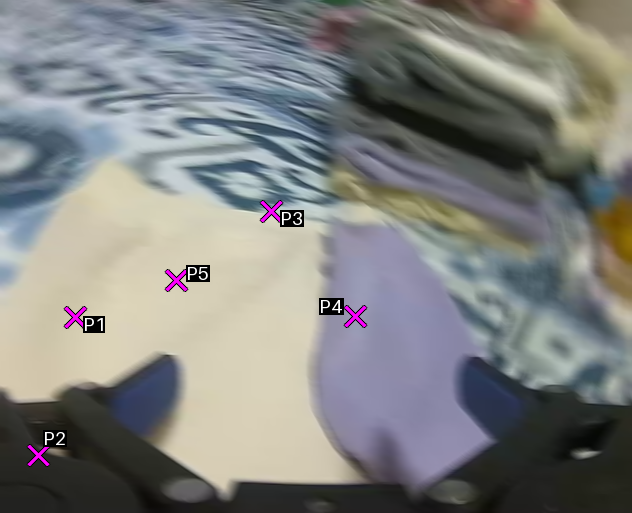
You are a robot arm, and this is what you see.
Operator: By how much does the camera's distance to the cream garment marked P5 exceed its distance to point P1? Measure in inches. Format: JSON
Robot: {"result_in": 1.6}
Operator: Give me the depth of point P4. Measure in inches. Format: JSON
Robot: {"result_in": 9.9}
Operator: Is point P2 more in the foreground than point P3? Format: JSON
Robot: {"result": true}
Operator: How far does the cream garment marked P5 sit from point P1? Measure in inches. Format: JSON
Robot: {"result_in": 2.4}
